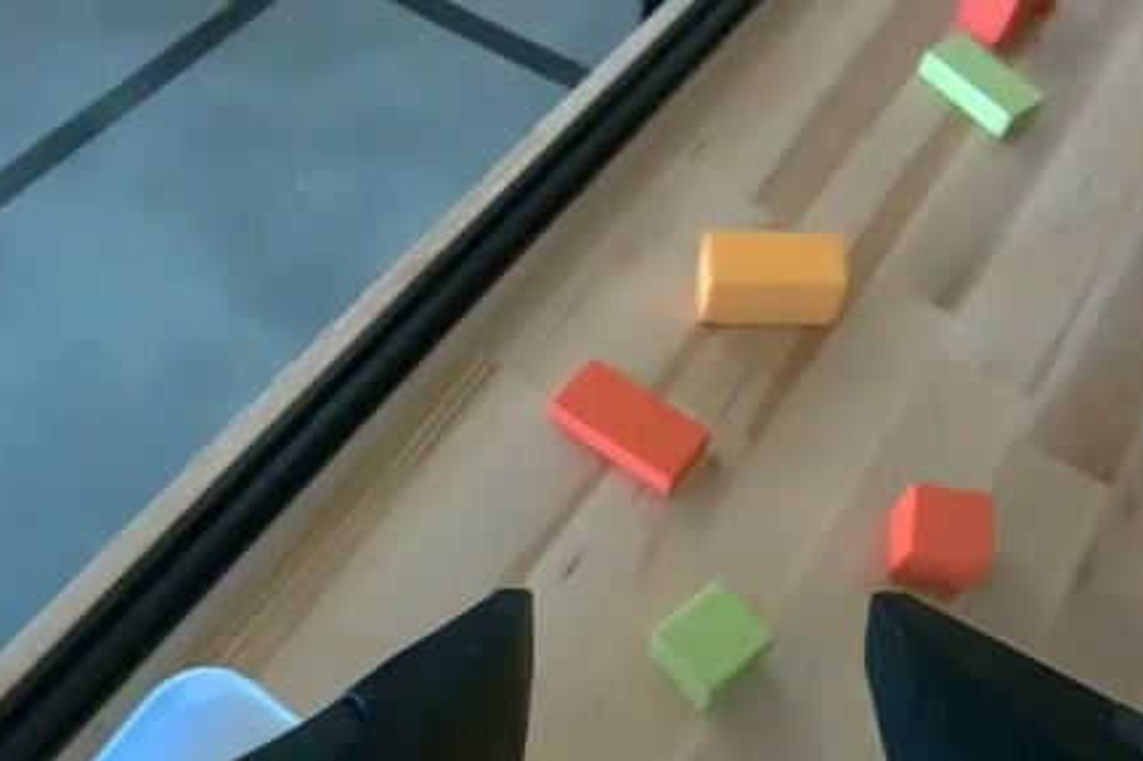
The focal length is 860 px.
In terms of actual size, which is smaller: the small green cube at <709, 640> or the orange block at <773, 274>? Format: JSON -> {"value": "small green cube"}
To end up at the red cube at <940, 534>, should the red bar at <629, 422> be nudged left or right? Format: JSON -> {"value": "right"}
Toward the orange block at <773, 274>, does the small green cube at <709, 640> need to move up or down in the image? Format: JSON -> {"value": "up"}
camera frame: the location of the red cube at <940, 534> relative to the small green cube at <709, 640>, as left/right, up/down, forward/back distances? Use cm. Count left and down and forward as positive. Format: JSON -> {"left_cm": -8.7, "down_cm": -3.5, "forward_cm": 2.1}
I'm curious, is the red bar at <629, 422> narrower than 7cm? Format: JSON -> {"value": true}
